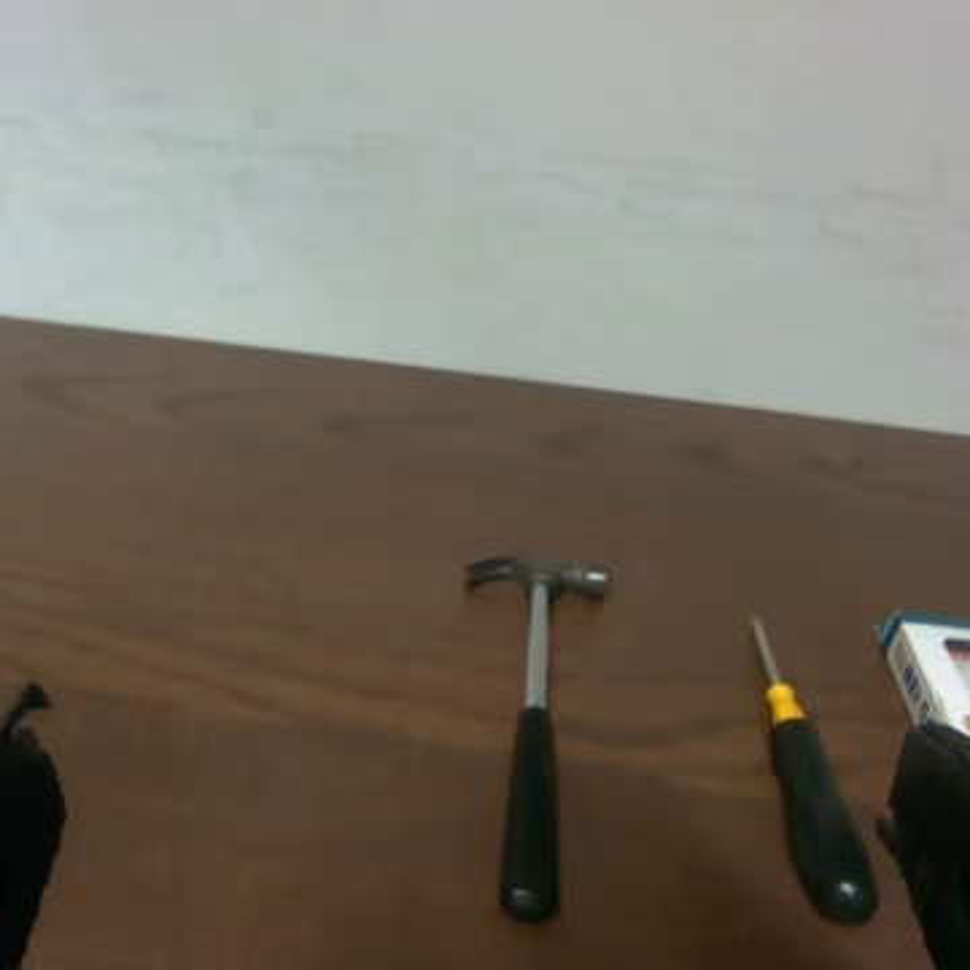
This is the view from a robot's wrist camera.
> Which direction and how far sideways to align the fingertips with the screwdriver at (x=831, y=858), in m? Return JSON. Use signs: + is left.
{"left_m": -0.117}
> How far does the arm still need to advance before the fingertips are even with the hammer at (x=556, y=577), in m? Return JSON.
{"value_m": 0.282}
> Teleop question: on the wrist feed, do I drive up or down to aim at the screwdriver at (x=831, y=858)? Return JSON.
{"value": "down"}
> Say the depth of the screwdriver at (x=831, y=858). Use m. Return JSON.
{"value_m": 0.279}
